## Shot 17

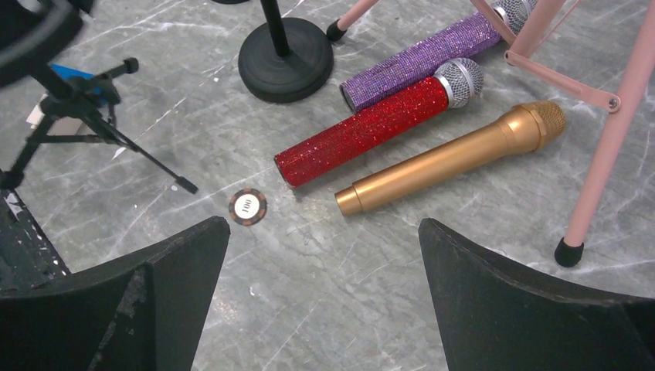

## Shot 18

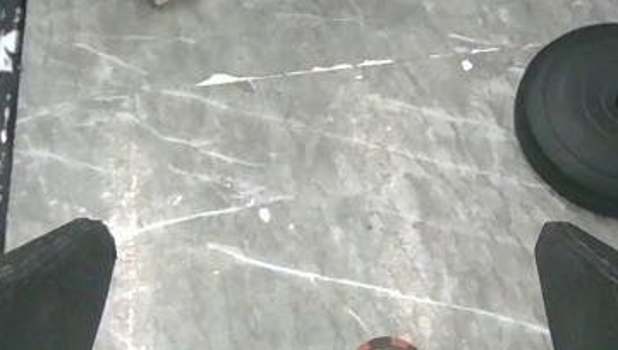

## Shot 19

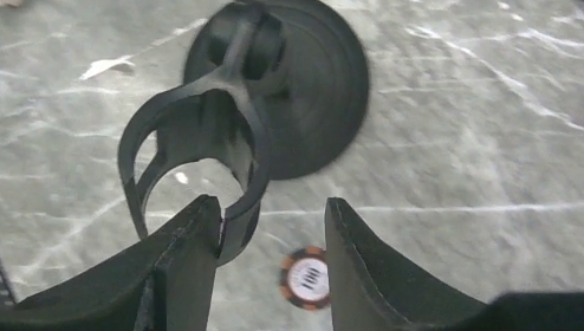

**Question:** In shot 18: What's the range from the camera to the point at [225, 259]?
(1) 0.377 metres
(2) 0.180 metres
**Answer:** (1)

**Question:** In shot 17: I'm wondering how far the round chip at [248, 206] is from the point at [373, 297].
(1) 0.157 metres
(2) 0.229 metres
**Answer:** (1)

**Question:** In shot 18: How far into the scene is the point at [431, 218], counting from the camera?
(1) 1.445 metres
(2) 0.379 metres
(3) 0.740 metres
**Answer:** (2)

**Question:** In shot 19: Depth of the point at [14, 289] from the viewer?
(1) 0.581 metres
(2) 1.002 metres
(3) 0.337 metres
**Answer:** (3)

